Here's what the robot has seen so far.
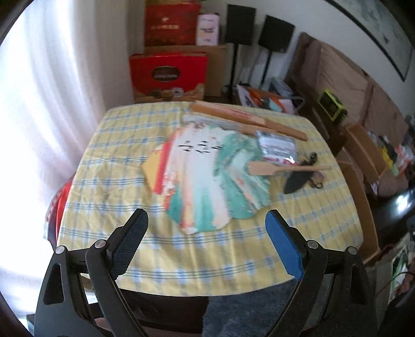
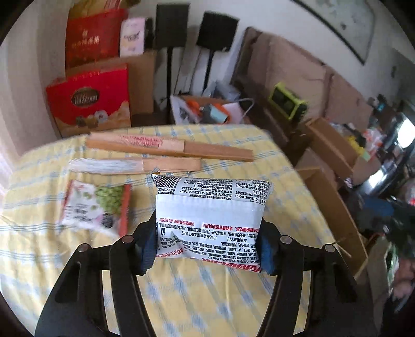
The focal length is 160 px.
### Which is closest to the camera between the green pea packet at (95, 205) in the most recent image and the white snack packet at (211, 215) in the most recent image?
the white snack packet

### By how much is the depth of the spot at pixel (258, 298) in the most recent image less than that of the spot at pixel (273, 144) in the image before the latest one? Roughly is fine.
6 in

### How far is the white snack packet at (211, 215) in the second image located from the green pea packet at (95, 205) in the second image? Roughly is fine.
about 6 in

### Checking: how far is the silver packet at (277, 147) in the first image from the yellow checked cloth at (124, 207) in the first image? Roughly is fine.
about 11 in

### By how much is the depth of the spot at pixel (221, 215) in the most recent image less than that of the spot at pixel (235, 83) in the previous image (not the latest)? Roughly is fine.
37 in

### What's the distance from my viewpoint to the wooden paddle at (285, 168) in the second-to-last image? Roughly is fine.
about 10 in

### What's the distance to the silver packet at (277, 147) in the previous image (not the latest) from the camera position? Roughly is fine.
about 11 in

